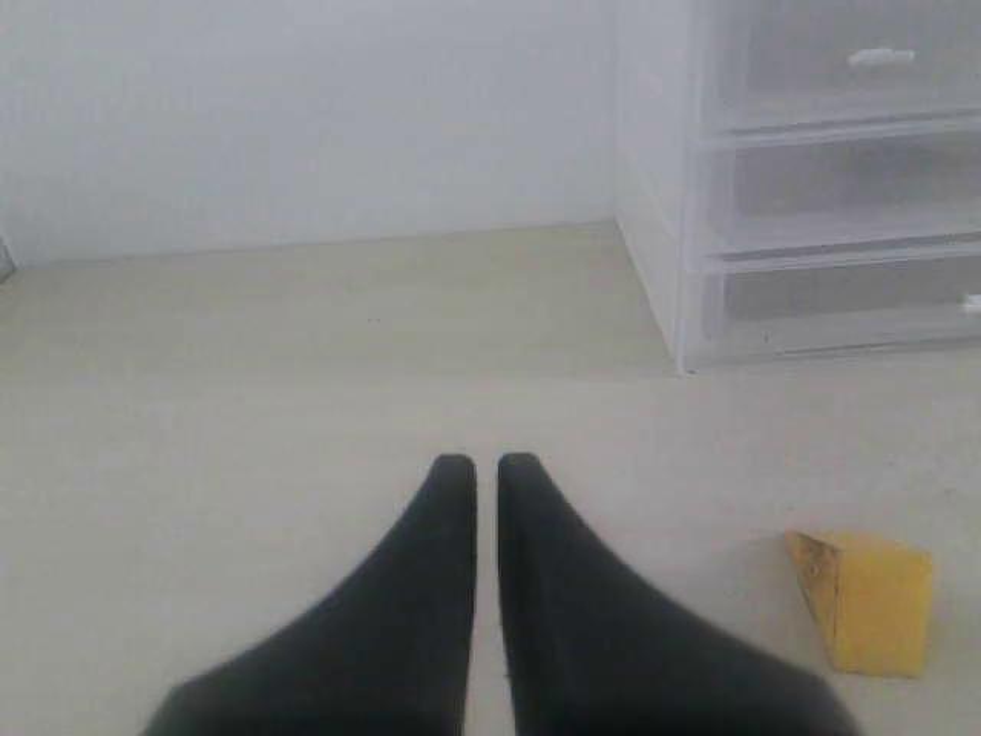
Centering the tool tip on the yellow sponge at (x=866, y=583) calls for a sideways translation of 5.5 in right.
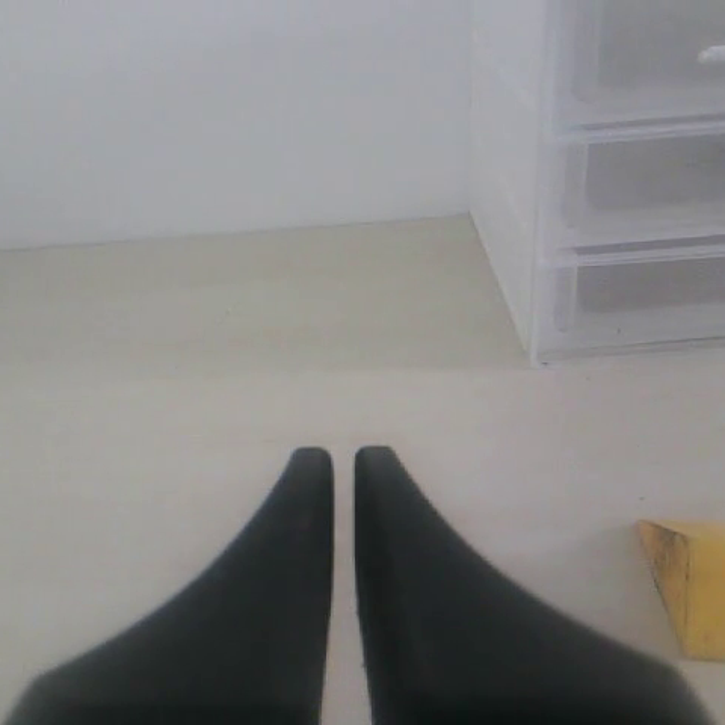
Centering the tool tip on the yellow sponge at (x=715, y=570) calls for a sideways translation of 5.4 in right.
